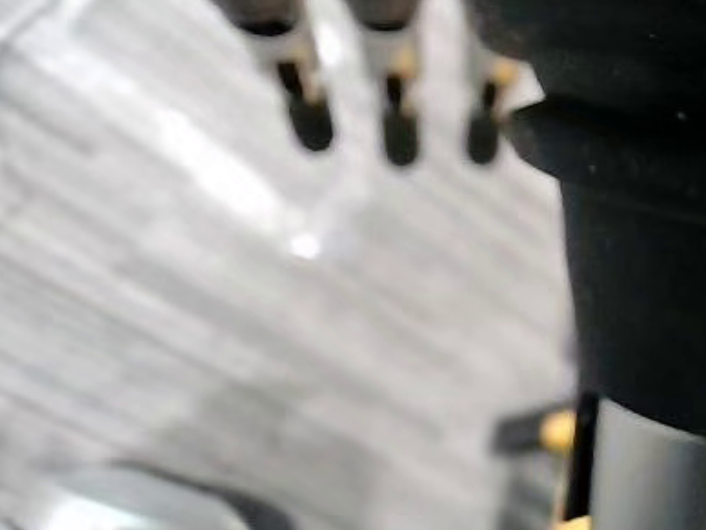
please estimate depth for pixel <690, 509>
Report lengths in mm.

about 59 mm

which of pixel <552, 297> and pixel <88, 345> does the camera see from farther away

pixel <552, 297>

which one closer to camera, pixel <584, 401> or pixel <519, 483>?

pixel <584, 401>

